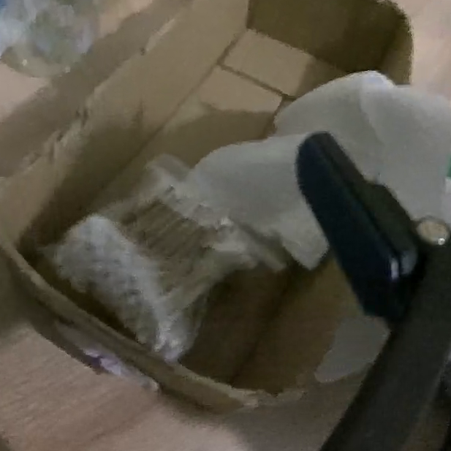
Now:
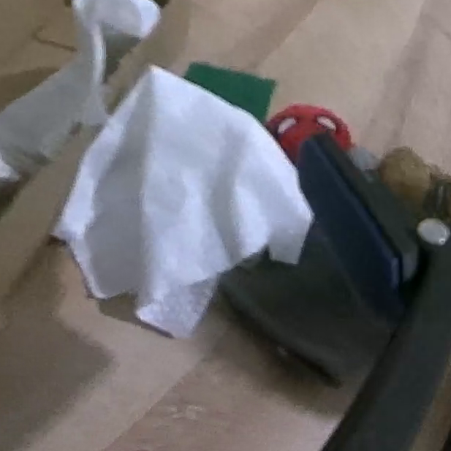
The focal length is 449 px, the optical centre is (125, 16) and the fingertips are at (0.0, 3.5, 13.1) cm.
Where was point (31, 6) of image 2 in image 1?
[225, 28]
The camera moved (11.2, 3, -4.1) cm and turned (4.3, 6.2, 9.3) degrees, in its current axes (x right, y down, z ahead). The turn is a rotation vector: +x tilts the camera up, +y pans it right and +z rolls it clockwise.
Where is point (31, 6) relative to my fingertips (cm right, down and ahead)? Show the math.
Match in image 1: (225, 28)
Lens distortion: small
Corrected for the turn = (225, 28) rotated by (-4.3, -6.2, -9.3) degrees = (179, 49)
Parallax in x = 179 - 31 = 148 px
Pixels from centre = 179 - 125 = 54 px
Depth = (focal length * move right - pixels from centre * move ahead) / parallax = (449 * 11.2 - 54 * (-4.1)) / 148 = (5028.8 - (-221.4)) / 148 = 5250.2 / 148 = 35.5 cm
Right of the camera: about -7.6 cm
Down from the camera: about -0.8 cm
Offset = (right, down, depth) - fingertips = (-7.6, -0.8, 35.5) - (0.0, 3.5, 13.1) = (-7.6, -4.3, 22.4) cm
Between the fingers? no
